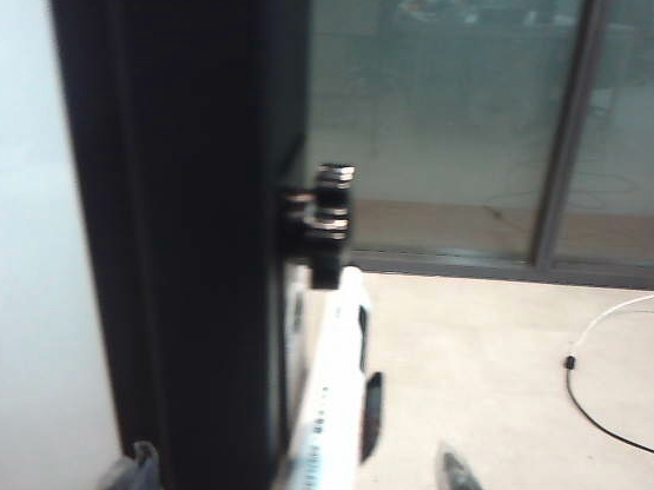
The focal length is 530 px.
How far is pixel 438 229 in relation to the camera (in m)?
1.843

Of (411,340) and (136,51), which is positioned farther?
(411,340)

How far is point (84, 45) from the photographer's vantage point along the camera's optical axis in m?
0.075

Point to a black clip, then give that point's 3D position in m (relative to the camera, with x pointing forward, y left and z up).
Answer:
[324,222], at (0.088, 0.000, 0.004)

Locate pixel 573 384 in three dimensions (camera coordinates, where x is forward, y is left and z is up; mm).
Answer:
(1413, -661, -375)

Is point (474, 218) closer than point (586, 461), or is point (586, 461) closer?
point (586, 461)

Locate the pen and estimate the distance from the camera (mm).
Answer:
[330,410], 109 mm

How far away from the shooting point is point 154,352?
0.092m

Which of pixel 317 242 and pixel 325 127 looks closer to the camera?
pixel 317 242

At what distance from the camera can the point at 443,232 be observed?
1.849 metres

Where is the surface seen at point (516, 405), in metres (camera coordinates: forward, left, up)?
(1.324, -0.476, -0.404)

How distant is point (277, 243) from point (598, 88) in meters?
1.753

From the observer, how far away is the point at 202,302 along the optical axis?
0.086 metres

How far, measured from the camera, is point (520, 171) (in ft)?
5.659

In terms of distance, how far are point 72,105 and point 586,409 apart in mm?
1491

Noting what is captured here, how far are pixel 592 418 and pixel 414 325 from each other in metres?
0.540

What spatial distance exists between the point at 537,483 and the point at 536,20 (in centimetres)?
122.1

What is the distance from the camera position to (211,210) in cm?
7.9

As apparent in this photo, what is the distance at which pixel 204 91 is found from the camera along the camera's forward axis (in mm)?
70
